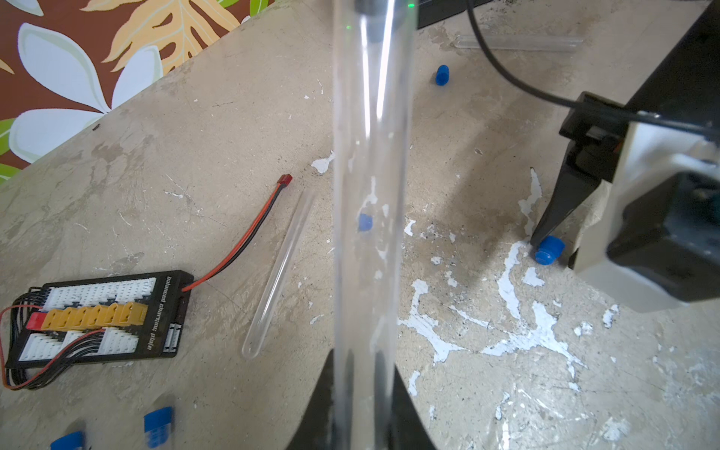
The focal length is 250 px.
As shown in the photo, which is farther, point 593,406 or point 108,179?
point 108,179

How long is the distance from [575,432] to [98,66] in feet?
2.082

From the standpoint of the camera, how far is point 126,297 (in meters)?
0.224

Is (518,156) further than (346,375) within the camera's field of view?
Yes

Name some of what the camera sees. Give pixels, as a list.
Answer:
- test tube [370, 194]

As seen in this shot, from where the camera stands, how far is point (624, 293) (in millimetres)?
103

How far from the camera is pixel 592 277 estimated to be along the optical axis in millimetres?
105

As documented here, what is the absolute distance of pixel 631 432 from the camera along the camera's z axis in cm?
16.4

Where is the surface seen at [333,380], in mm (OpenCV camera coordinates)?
(-7, 41, 69)

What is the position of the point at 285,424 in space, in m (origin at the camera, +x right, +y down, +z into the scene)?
(-0.054, 0.139, 0.185)

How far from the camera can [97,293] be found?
0.228m

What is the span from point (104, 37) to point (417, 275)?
500 mm

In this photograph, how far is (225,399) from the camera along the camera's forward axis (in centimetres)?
19.6

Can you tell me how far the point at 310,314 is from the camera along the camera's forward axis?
216 millimetres

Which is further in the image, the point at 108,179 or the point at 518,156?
the point at 108,179

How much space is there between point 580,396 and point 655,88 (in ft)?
0.610

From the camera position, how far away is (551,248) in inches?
8.08

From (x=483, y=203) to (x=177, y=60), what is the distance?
1.663 feet
